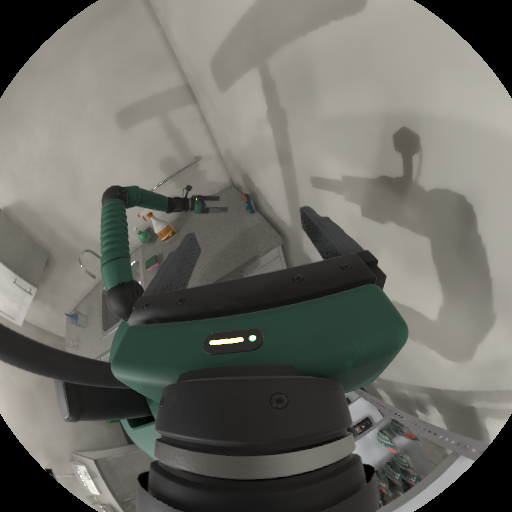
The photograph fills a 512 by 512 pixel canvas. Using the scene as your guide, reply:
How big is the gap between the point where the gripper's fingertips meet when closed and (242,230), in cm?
75.5

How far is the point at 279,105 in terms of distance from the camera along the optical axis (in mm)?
280

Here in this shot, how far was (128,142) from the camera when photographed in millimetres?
656

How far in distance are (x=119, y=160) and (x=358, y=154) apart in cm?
108.1

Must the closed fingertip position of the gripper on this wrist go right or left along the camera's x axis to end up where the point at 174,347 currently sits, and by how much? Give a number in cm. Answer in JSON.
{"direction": "left", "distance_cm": 1.9}

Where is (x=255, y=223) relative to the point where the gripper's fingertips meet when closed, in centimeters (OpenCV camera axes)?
(0.6, -14.1, 74.7)

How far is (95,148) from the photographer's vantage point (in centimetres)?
55.9

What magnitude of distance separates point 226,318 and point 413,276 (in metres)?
0.328

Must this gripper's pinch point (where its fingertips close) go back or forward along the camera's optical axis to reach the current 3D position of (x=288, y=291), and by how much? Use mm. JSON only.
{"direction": "back", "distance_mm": 119}

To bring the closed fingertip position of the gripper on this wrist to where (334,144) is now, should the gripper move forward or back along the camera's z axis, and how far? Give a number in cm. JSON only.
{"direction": "forward", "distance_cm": 5.8}

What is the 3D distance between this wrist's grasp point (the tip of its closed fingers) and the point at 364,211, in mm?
229

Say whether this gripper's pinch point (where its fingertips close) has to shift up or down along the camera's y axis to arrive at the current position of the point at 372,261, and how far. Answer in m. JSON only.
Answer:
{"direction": "down", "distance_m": 0.030}

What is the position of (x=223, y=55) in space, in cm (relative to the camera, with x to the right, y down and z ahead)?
(-8.5, -52.2, 25.6)

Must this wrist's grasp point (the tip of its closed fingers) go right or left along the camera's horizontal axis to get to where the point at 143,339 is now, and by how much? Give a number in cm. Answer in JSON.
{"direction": "left", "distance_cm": 3.5}

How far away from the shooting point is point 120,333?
1.458 feet

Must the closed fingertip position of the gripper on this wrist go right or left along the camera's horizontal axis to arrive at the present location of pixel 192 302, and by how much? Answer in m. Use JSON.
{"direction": "left", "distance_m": 0.018}

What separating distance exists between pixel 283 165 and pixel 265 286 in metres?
0.462

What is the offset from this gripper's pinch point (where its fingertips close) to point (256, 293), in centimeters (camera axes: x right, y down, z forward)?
(0.8, 4.1, -11.6)

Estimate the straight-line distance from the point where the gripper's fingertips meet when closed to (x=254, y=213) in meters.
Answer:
0.814

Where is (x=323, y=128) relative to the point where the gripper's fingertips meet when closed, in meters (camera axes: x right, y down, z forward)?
(0.121, -0.186, 0.053)
